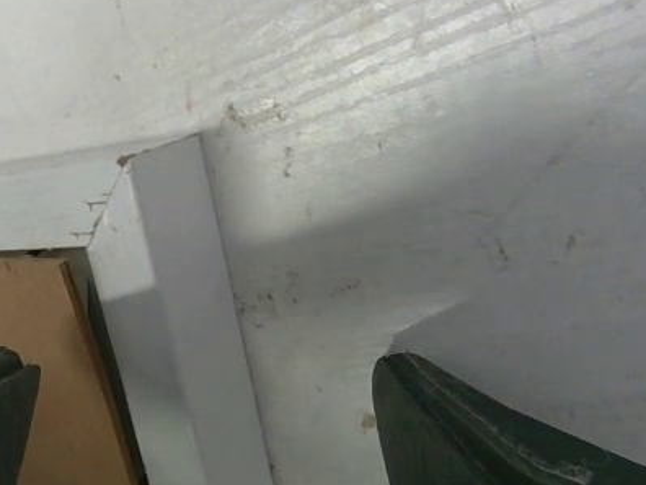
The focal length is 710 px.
straight-line distance the surface at (137, 484) to the surface at (356, 315): 7 centimeters
the surface at (10, 4) depth estimate: 17 centimeters
Euclidean the surface at (10, 4)–the surface at (359, 204): 10 centimeters
farther from viewpoint the surface at (397, 275) vs the surface at (517, 469): the surface at (397, 275)
depth at the surface at (560, 0): 12 centimeters
range to the surface at (137, 484): 16 centimeters
